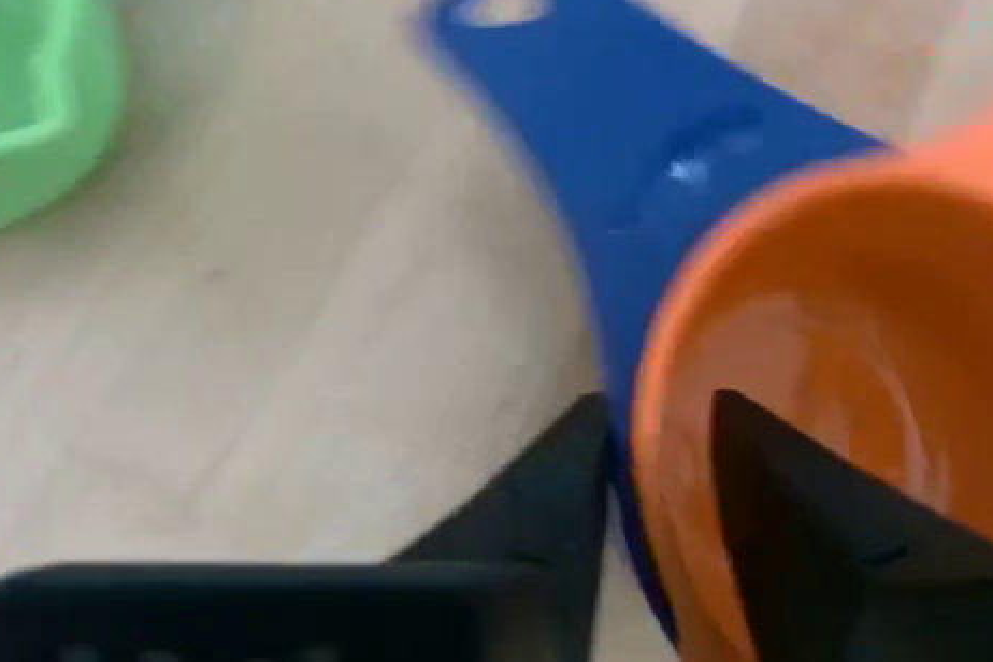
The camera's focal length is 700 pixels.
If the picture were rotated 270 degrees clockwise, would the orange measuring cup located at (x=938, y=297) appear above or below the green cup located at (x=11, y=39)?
Above

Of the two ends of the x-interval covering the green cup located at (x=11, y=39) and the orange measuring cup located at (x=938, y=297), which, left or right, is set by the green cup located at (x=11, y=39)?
Left

